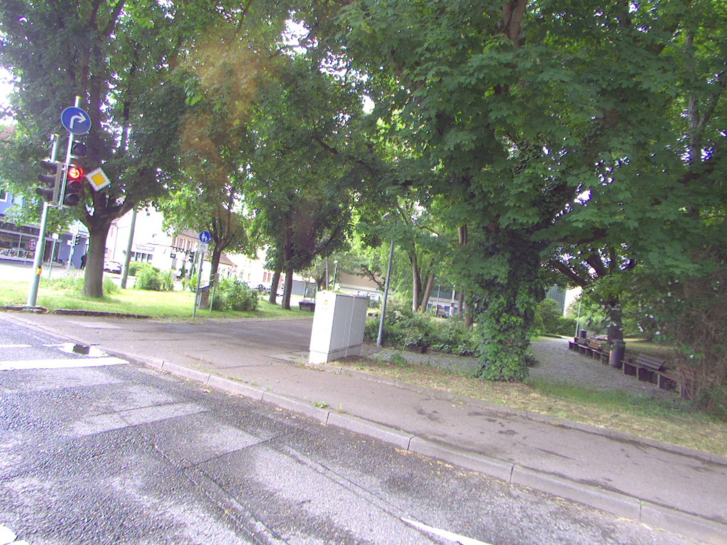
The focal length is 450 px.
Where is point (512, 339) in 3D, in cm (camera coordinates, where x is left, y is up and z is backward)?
(-283, -122, -852)

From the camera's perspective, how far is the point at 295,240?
25.4 m

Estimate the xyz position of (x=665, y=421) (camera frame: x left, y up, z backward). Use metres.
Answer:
(-4.78, -2.28, -7.12)

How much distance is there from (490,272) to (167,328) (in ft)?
27.5

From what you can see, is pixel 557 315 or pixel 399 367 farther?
pixel 557 315

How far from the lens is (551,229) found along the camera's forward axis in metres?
8.33

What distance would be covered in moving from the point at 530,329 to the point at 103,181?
10191 mm

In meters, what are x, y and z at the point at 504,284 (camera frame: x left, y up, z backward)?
(-2.42, -0.20, -7.74)

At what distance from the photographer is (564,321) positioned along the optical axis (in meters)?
53.0

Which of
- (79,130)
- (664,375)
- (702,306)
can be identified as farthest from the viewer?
(664,375)

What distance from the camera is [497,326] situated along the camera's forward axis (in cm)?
823

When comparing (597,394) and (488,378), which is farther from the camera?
(597,394)

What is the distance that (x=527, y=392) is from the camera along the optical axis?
785 cm

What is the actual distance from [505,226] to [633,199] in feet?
5.41

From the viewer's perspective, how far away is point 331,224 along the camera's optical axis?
82.7 feet

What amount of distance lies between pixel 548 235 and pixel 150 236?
59.6m

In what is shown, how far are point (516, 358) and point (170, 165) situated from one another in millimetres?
11739

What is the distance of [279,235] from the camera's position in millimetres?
27617

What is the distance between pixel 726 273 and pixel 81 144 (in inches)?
613

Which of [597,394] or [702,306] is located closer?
[702,306]

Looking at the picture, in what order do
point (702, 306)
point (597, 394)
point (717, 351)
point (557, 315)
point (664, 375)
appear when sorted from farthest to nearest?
point (557, 315) → point (664, 375) → point (597, 394) → point (717, 351) → point (702, 306)

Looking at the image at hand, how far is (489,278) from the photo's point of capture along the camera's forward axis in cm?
775

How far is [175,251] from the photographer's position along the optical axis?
191 feet
